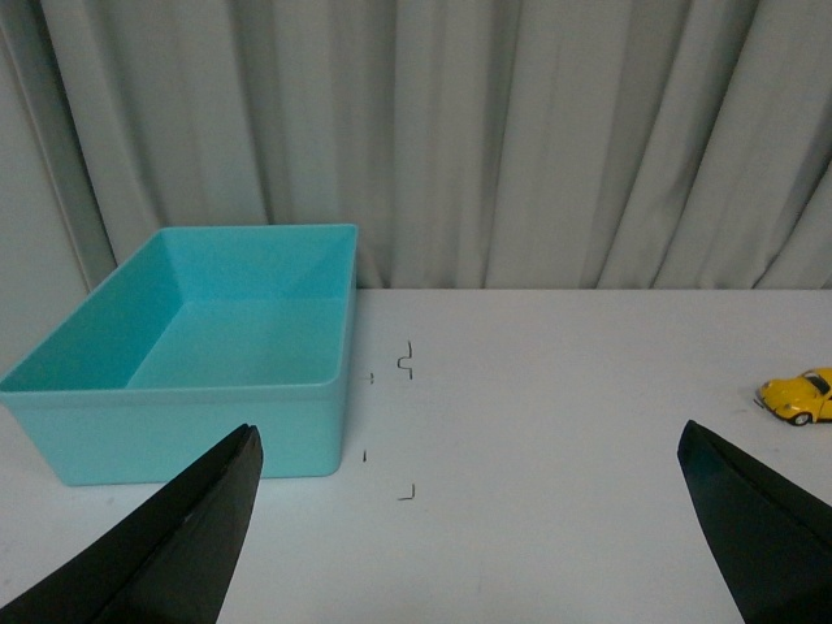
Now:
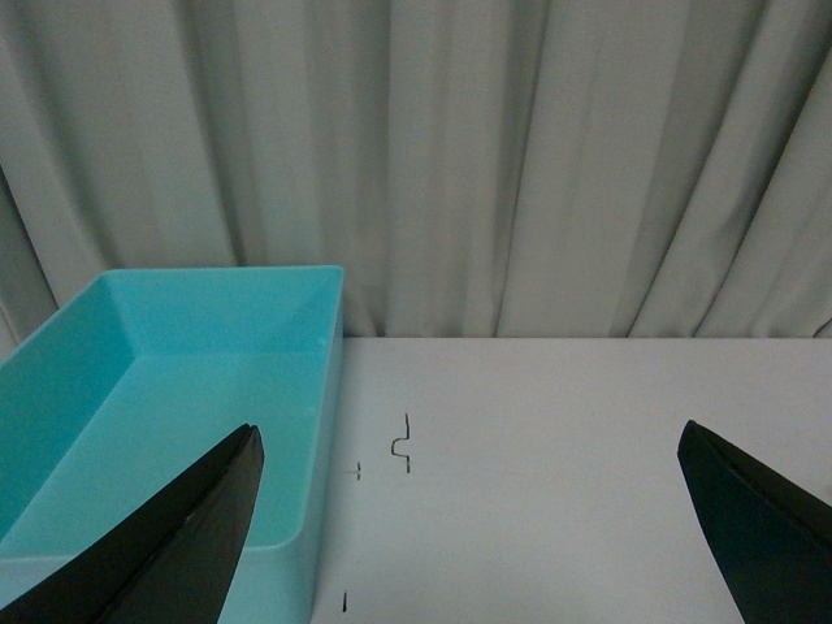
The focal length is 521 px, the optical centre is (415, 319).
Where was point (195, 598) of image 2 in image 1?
on the gripper
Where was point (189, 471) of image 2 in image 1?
on the gripper
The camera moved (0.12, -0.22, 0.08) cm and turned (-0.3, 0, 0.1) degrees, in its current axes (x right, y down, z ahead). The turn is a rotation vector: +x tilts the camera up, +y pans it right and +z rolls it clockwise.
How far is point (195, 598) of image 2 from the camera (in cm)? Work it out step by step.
In image 1: it moves with the camera, so can't triangulate
Estimated depth ≈ 7.7 cm
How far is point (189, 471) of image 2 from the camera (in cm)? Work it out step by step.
In image 1: it moves with the camera, so can't triangulate
Estimated depth ≈ 8.3 cm
